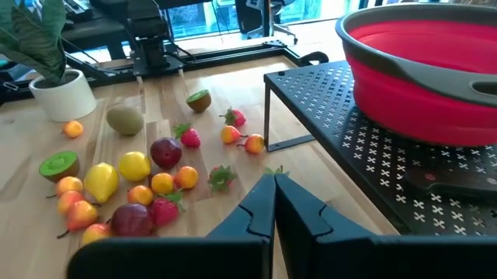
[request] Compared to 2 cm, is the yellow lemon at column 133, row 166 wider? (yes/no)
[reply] Yes
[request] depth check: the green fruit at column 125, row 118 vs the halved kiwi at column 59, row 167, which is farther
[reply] green fruit
